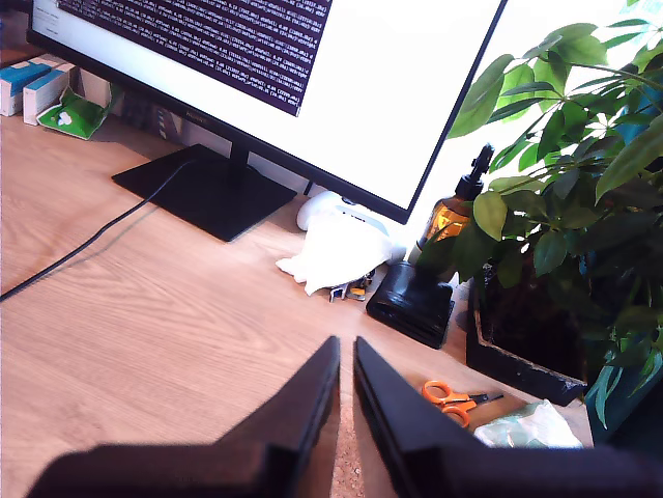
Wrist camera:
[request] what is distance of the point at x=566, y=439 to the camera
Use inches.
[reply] 18.0 in.
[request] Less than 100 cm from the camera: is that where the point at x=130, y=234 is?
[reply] Yes.
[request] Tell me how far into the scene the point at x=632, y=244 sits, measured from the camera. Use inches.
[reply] 16.7 in.
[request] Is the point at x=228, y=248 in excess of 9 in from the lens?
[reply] Yes.
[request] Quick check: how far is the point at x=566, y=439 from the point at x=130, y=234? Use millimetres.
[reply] 506 mm.
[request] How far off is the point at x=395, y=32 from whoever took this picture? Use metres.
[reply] 0.460 m.
